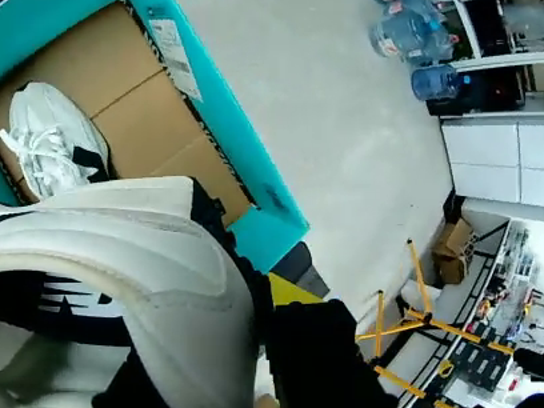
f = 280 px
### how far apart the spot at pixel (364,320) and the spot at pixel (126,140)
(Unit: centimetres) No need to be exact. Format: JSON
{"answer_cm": 221}

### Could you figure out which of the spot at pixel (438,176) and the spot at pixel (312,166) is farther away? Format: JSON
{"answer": "spot at pixel (438,176)"}

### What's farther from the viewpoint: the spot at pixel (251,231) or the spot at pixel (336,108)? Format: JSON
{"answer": "spot at pixel (336,108)"}

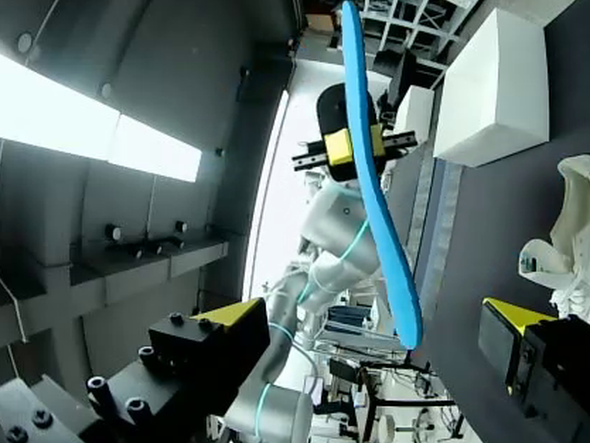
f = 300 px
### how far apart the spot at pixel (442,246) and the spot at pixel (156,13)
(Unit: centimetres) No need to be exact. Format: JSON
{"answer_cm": 325}

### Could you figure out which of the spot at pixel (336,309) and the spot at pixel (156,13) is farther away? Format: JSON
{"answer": "spot at pixel (336,309)"}

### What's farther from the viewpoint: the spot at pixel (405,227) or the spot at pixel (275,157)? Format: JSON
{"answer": "spot at pixel (275,157)"}

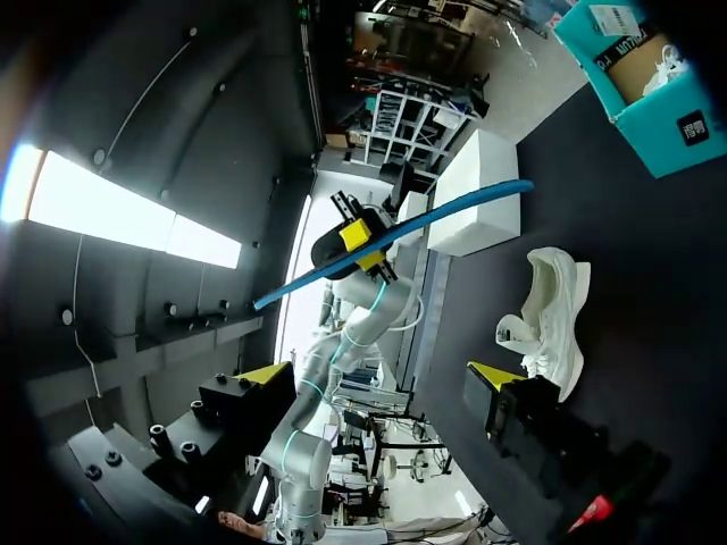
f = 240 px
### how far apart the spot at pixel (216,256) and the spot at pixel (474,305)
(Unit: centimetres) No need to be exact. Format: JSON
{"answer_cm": 218}

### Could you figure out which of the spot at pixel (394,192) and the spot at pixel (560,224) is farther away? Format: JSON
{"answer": "spot at pixel (394,192)"}

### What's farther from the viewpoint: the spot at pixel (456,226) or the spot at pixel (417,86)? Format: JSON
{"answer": "spot at pixel (417,86)"}

